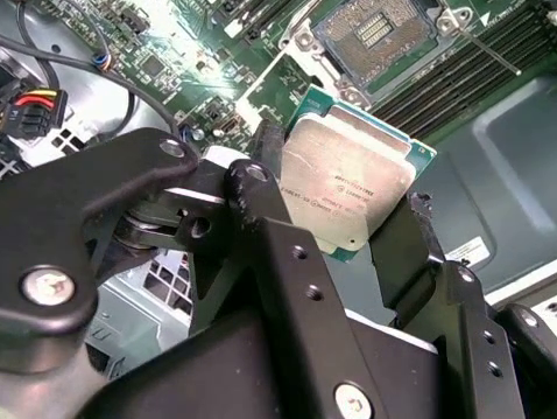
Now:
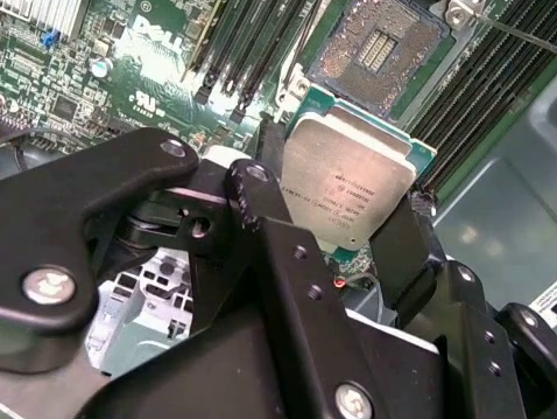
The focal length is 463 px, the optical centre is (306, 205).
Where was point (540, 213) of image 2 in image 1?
[462, 199]
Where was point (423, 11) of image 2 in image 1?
[422, 10]
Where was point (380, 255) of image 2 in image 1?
on the gripper
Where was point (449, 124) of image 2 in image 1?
[411, 111]
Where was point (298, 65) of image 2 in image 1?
[308, 20]
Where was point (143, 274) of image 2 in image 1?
hidden
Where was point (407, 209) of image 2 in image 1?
on the gripper
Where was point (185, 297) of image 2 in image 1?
hidden
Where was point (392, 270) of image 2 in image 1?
on the gripper
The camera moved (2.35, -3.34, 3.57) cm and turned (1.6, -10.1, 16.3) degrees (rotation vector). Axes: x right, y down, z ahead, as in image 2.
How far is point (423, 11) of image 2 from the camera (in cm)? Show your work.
In image 1: (422, 10)
Lens distortion: small
With the camera's turn undone = (422, 10) rotated by (-1.6, 10.1, -16.3) degrees = (449, -22)
Shift in y = -22 - 11 = -33 px
Pixels from centre = -22 - 205 = -227 px
Depth = (focal length · move down - pixels from centre · move ahead) / shift = (463 · (-3.34) - (-227) · 3.57) / (-33) = (-1546.42 - (-810.39)) / (-33) = -736.03 / (-33) = 22.3 cm
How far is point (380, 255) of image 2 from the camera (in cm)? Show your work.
In image 1: it moves with the camera, so can't triangulate
Depth ≈ 15.1 cm
